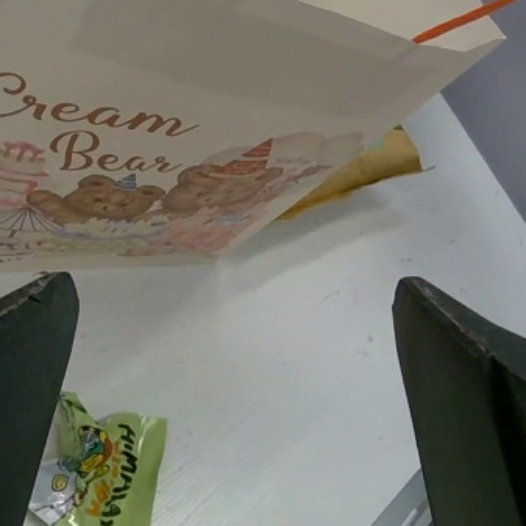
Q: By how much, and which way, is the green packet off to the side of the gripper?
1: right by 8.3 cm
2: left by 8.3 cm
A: 2: left by 8.3 cm
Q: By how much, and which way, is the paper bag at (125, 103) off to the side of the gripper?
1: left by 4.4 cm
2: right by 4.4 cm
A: 1: left by 4.4 cm
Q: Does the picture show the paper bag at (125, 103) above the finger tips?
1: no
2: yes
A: 2: yes
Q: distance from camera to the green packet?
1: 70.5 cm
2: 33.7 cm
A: 2: 33.7 cm
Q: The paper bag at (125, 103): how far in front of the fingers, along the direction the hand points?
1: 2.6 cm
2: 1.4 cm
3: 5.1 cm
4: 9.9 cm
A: 4: 9.9 cm
